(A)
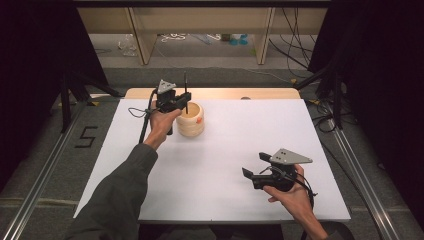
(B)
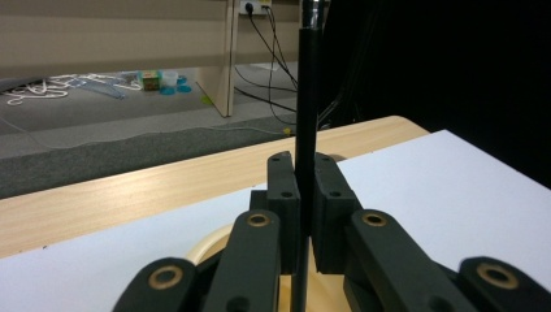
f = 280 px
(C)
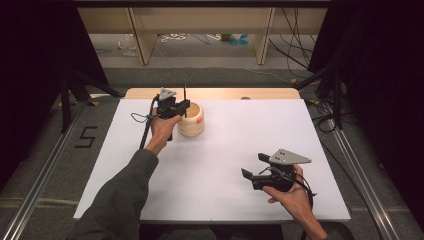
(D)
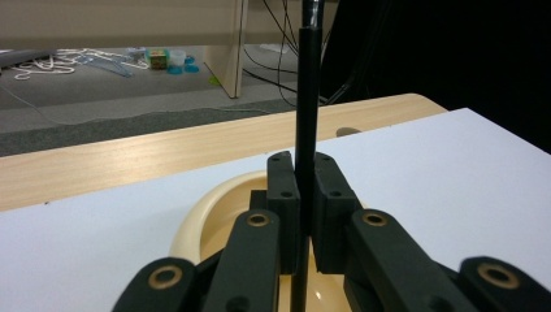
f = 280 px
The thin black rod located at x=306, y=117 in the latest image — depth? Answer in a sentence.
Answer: Looking through the camera, the thin black rod located at x=306, y=117 in the latest image is about 9.2 cm away.
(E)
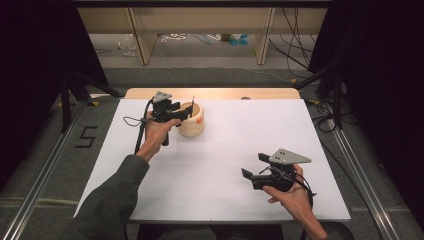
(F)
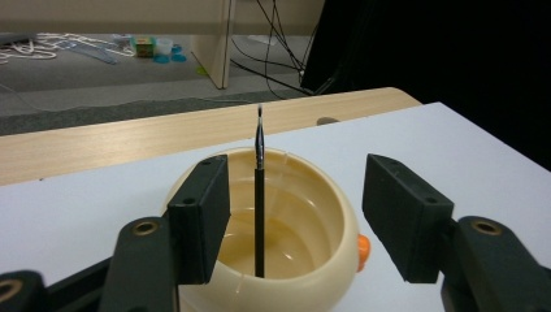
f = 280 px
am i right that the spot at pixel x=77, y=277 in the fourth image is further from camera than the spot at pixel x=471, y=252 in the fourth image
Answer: no
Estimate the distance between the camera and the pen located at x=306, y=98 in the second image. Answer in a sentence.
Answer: Seen from the camera, the pen located at x=306, y=98 in the second image lies at a depth of 8.9 cm.
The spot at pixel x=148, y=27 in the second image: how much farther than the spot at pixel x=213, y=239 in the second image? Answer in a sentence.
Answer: The distance from the camera to the spot at pixel x=148, y=27 in the second image exceeds that to the spot at pixel x=213, y=239 in the second image by 109.3 cm.
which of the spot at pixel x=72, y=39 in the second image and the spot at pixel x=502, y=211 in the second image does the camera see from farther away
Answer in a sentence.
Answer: For the spot at pixel x=72, y=39 in the second image versus the spot at pixel x=502, y=211 in the second image, the deeper object is the spot at pixel x=72, y=39 in the second image.
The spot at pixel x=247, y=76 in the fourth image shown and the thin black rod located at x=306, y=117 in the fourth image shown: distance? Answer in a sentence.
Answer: distance from the spot at pixel x=247, y=76 in the fourth image shown to the thin black rod located at x=306, y=117 in the fourth image shown is roughly 194.5 cm
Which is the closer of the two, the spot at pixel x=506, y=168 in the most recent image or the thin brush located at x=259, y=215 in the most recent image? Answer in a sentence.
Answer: Of the two, the spot at pixel x=506, y=168 in the most recent image and the thin brush located at x=259, y=215 in the most recent image, the one nearest the camera is the thin brush located at x=259, y=215 in the most recent image.
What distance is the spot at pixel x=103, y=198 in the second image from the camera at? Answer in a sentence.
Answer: The depth of the spot at pixel x=103, y=198 in the second image is 31.5 cm.
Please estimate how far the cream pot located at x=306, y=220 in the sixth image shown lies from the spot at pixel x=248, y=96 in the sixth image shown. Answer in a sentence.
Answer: Going straight from the cream pot located at x=306, y=220 in the sixth image shown to the spot at pixel x=248, y=96 in the sixth image shown covers 155.7 cm.
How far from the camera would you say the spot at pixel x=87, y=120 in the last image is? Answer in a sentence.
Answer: The distance from the camera to the spot at pixel x=87, y=120 in the last image is 129.7 cm.
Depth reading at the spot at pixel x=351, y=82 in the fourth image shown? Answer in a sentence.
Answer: In camera coordinates, the spot at pixel x=351, y=82 in the fourth image shown has a depth of 134.6 cm.
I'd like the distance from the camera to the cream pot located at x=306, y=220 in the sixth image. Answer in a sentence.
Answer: The cream pot located at x=306, y=220 in the sixth image is at a depth of 18.8 cm.
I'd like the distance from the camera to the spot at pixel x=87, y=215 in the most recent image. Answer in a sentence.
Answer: Looking through the camera, the spot at pixel x=87, y=215 in the most recent image is about 22.5 cm away.
